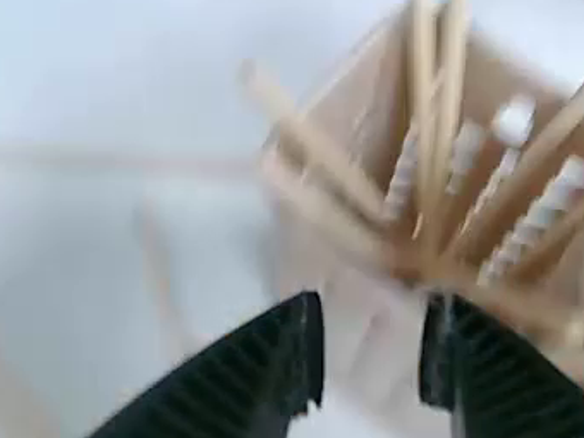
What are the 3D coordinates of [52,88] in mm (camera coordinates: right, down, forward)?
(-109, -60, 370)

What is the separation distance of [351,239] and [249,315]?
13.5 cm

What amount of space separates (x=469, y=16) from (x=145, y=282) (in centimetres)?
21.3

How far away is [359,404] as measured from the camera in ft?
1.020

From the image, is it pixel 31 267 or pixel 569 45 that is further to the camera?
pixel 569 45

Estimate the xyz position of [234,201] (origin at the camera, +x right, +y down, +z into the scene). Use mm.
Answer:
(-25, -8, 349)

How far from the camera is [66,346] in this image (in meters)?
0.324

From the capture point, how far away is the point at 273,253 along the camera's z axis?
34.0 centimetres

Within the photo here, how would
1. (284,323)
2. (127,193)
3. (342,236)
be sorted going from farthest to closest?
1. (127,193)
2. (342,236)
3. (284,323)

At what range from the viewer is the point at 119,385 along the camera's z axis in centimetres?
31.7

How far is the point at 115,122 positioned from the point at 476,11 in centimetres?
18.9

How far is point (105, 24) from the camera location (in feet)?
1.261

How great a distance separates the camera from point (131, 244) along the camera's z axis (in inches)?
13.39

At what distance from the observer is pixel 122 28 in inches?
15.11

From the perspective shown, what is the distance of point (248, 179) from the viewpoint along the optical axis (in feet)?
1.162

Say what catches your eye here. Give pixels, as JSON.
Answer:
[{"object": "slotted basket", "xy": [347, 100]}]

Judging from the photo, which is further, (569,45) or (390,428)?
(569,45)

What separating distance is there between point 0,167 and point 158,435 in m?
0.281
